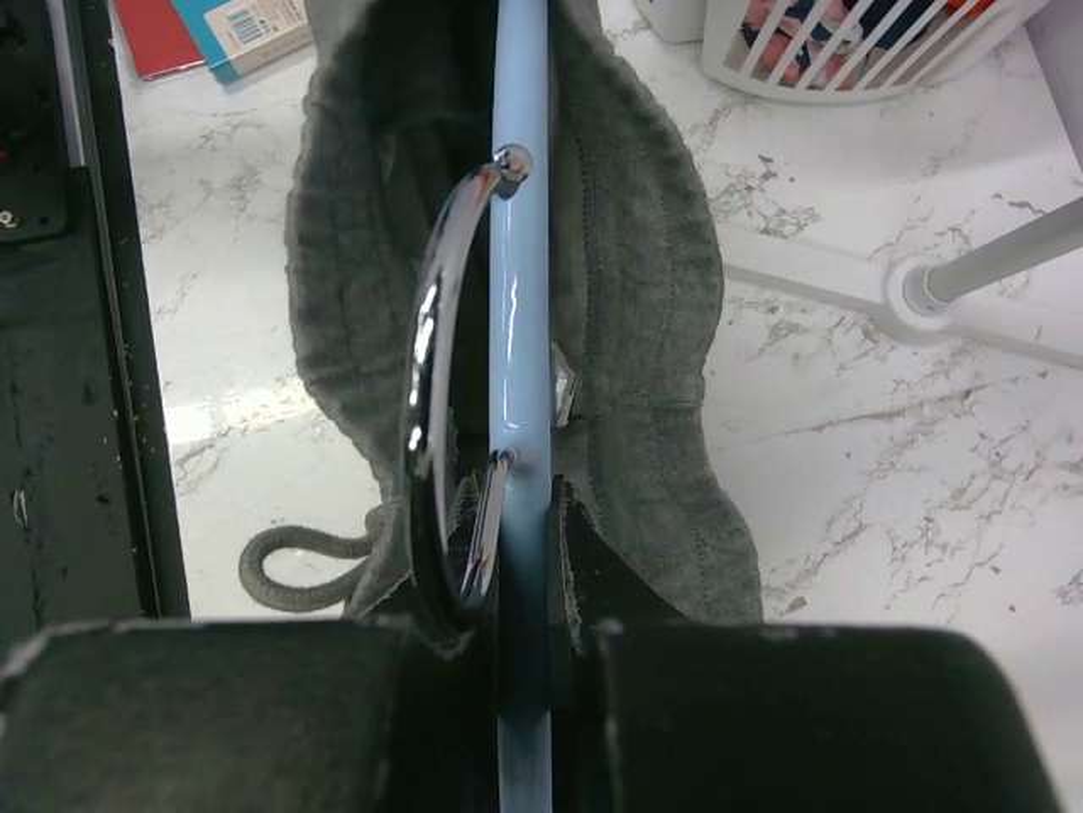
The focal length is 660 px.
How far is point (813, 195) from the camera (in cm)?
49.3
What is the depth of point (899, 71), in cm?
46.4
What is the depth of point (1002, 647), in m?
0.442
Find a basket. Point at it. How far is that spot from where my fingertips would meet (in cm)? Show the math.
Where the fingertips would meet: pixel (529, 500), depth ≈ 14.9 cm
Basket: pixel (824, 51), depth ≈ 43.3 cm
Ahead = object depth - fingertip depth = 43.3 - 14.9 = 28.4 cm
Right of the fingertips ≈ 19.1 cm
Down from the fingertips ≈ -25.6 cm
Total distance = √(ahead² + right² + down²) = √(28.4² + 19.1² + (-25.6)²) = 42.7 cm
